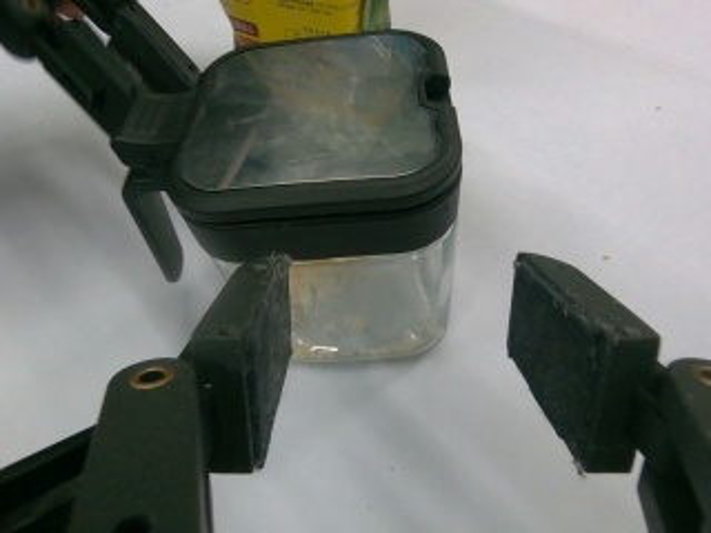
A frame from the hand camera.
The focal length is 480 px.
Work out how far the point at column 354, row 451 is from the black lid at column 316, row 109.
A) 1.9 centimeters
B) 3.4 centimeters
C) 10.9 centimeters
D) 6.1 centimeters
C
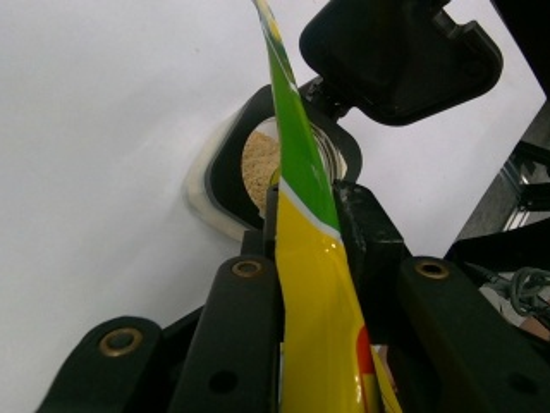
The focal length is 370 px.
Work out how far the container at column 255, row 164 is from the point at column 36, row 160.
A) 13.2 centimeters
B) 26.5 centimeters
A
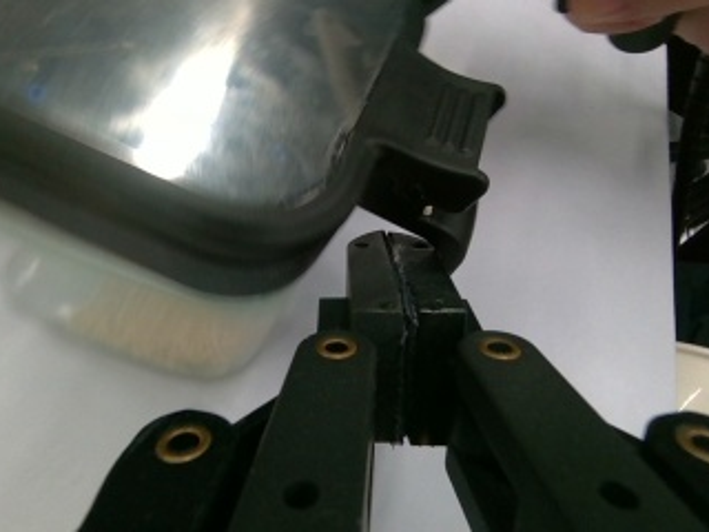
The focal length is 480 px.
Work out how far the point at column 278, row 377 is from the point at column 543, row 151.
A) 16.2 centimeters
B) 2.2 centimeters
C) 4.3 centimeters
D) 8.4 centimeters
A
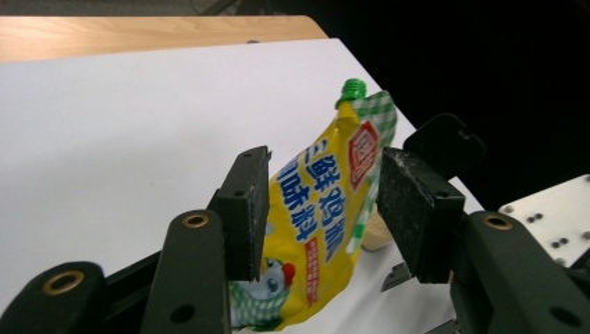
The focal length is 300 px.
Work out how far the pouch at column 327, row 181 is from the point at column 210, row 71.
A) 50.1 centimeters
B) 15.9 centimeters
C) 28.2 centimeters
C
